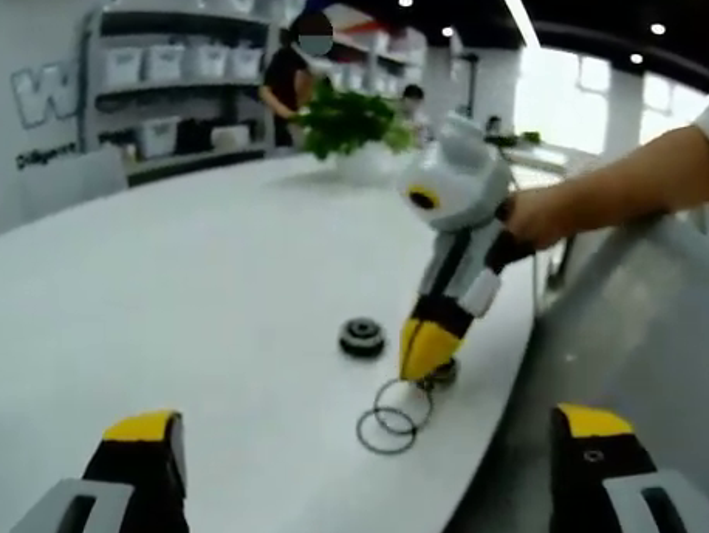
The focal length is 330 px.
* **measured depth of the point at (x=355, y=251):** 20.3 in
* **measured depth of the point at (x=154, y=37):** 69.7 in
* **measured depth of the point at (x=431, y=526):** 6.0 in
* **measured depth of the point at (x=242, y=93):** 103.7 in
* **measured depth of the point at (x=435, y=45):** 177.5 in
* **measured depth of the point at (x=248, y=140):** 102.2 in
